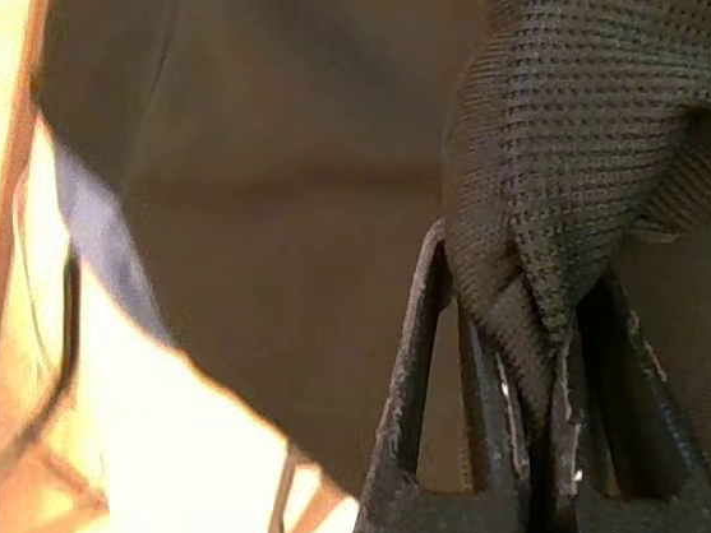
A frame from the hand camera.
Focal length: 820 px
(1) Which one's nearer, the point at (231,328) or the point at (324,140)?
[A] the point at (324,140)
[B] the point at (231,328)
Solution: [A] the point at (324,140)
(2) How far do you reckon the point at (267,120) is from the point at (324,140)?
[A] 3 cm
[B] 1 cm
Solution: [A] 3 cm
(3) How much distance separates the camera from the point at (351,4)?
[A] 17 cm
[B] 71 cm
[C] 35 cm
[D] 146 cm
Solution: [C] 35 cm
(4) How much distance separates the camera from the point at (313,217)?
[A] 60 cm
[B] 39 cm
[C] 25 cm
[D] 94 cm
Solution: [B] 39 cm
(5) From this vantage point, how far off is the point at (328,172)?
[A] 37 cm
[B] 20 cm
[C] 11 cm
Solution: [A] 37 cm
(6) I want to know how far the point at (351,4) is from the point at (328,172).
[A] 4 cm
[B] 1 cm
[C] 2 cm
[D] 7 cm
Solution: [D] 7 cm
